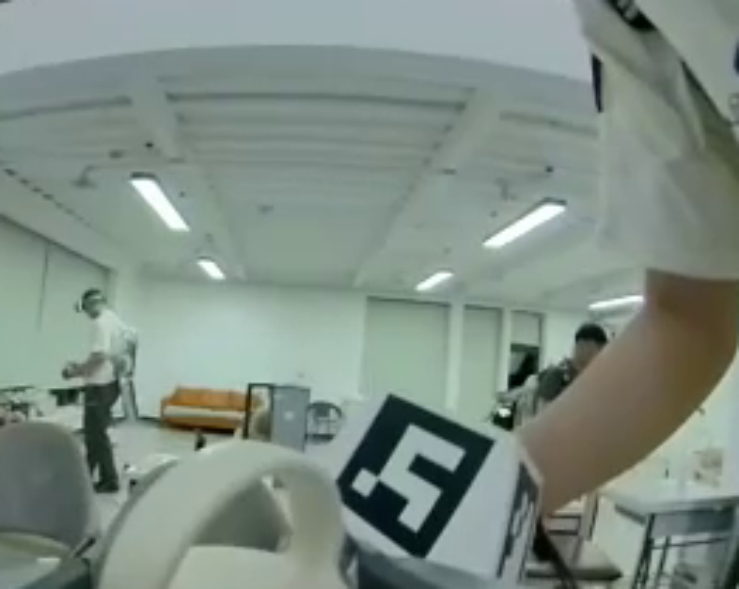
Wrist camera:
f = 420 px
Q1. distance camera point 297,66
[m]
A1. 1.89m.

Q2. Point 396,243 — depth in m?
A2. 4.89m.

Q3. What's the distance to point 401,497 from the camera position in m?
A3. 0.16m.

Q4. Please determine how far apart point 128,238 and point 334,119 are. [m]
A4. 3.57m.

